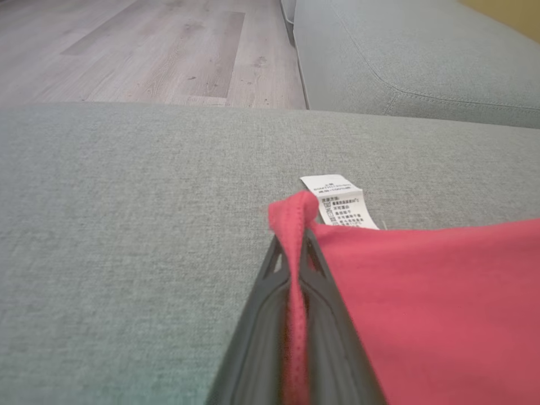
* **farther object (the surface at <233, 230> | the surface at <215, 75>):** The surface at <215, 75>.
* **camera-to-surface at <337, 322> distance:** 2.5 inches.
* **deeper of the surface at <85, 34> and the surface at <125, 206>:** The surface at <85, 34>.
* **distance between the surface at <233, 230> and the surface at <337, 322>:** 3.3 inches.
* **distance from camera to the surface at <419, 202>:** 6.1 inches.
